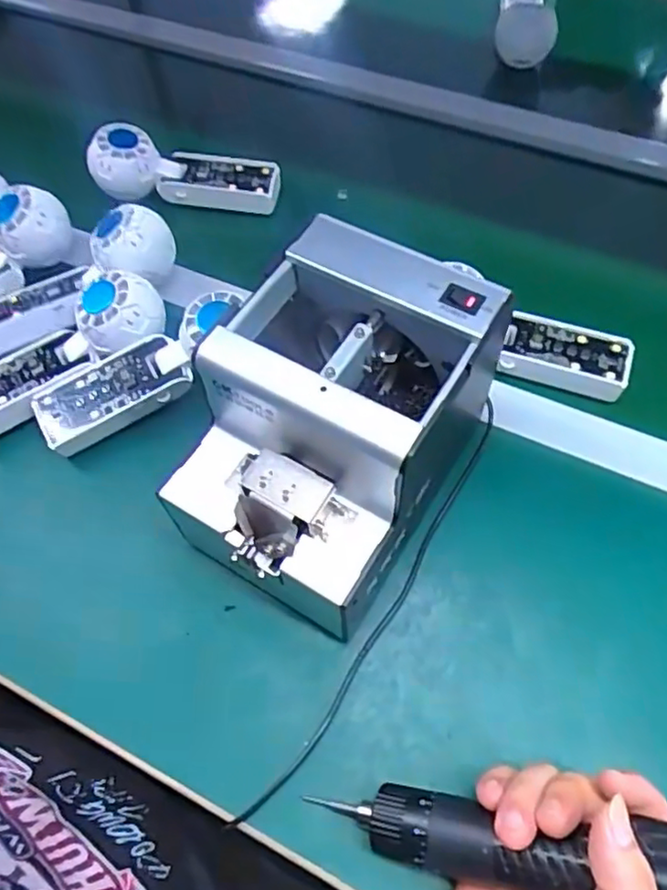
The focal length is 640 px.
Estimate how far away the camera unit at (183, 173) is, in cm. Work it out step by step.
Edges: (85, 151), (277, 202)
Physical size ≈ 18.8 cm
Apparent size = √((277 − 85)² + (202 − 151)²) = 199 px
Distance from the camera = focal length × physical size ÷ apparent size = 640 × 18.8 ÷ 199 = 60.5 cm
